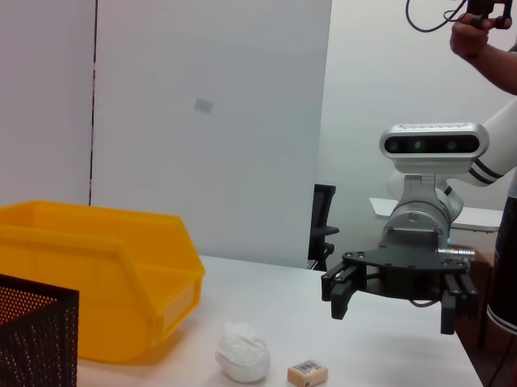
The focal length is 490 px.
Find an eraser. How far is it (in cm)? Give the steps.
Location: (307, 372)
Opposite edges: (287, 373), (327, 373)
Apparent size = 327 - 287 = 40 px
True size ≈ 3.7 cm
Depth = focal length * true size / apparent size = 490 * 3.7 / 40 = 45.3 cm
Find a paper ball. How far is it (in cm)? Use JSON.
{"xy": [243, 351], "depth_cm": 45.4}
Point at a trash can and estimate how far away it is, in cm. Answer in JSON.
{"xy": [98, 275], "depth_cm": 44.0}
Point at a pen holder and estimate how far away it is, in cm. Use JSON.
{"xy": [36, 334], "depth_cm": 29.2}
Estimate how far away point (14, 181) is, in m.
0.69
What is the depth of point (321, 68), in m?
0.81
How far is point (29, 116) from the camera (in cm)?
71.0
